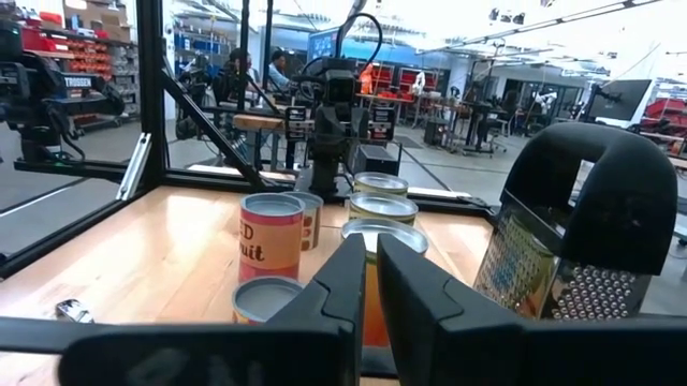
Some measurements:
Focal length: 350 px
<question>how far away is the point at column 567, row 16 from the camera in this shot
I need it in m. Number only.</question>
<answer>4.739</answer>
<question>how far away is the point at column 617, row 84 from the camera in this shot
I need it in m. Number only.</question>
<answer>3.650</answer>
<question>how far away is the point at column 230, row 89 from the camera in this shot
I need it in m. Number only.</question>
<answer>2.702</answer>
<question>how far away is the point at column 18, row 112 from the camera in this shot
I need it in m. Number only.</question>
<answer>0.681</answer>
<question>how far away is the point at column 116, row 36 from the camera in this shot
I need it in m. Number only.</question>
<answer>4.282</answer>
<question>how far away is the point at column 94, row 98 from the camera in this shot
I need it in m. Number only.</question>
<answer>0.800</answer>
